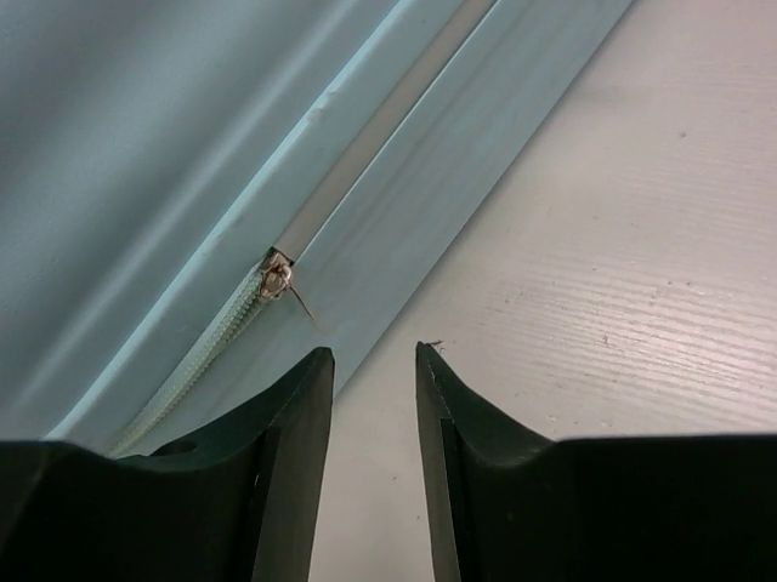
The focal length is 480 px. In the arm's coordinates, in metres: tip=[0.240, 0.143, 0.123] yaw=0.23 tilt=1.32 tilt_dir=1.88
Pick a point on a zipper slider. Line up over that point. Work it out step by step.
Zipper slider: pixel (277, 277)
Spot straight below the gripper: (445, 405)
Error right in the image ≈ -0.024 m
Error up in the image ≈ 0.019 m
Image right, in the arm's axes = (cos(yaw), sin(yaw)) = (cos(0.23), sin(0.23)) = (0.974, 0.228)
Image up, in the arm's axes = (-sin(yaw), cos(yaw)) = (-0.228, 0.974)
Move = error right × image right + error up × image up = -0.024 × (0.974, 0.228) + 0.019 × (-0.228, 0.974) = (-0.028, 0.013) m
Target = tip + move = (0.240, 0.143) + (-0.028, 0.013) = (0.212, 0.156) m
Length of the move = √((-0.028)² + 0.013²) = 0.031 m
Lined up already (within 0.02 m)? 0.031 ≥ 0.02, so no
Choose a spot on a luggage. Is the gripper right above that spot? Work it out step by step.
Luggage: pixel (158, 146)
Spot straight below the gripper: (445, 405)
Error right in the image ≈ -0.030 m
Error up in the image ≈ 0.032 m
Image right, in the arm's axes = (cos(yaw), sin(yaw)) = (cos(0.23), sin(0.23)) = (0.974, 0.228)
Image up, in the arm's axes = (-sin(yaw), cos(yaw)) = (-0.228, 0.974)
Move = error right × image right + error up × image up = -0.030 × (0.974, 0.228) + 0.032 × (-0.228, 0.974) = (-0.037, 0.024) m
Target = tip + move = (0.240, 0.143) + (-0.037, 0.024) = (0.203, 0.167) m
Length of the move = √((-0.037)² + 0.024²) = 0.044 m
Lined up (within 0.02 m)? 0.044 ≥ 0.02, so no
